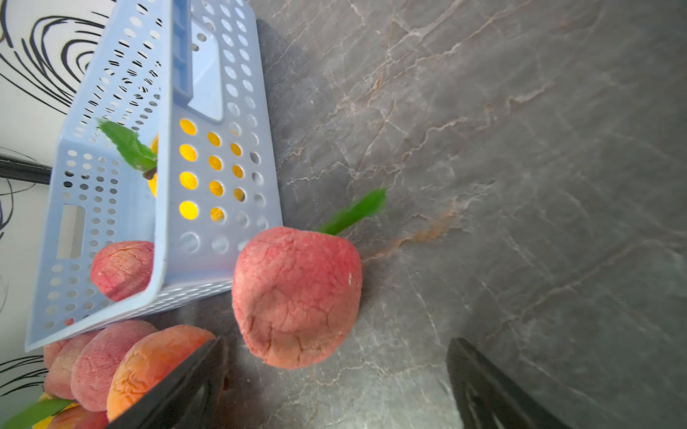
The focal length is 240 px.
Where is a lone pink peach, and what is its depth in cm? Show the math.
Pixel: (297, 297)
Endpoints: (232, 290), (358, 308)
Apparent span = √((358 − 232)² + (308 − 290)²) = 127 px
True span ≈ 5.7 cm
Distance = focal length × true span ÷ apparent span = 240 × 5.7 ÷ 127 = 10.8 cm
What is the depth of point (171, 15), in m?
0.128
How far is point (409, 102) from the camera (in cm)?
13.3
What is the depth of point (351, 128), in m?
0.153
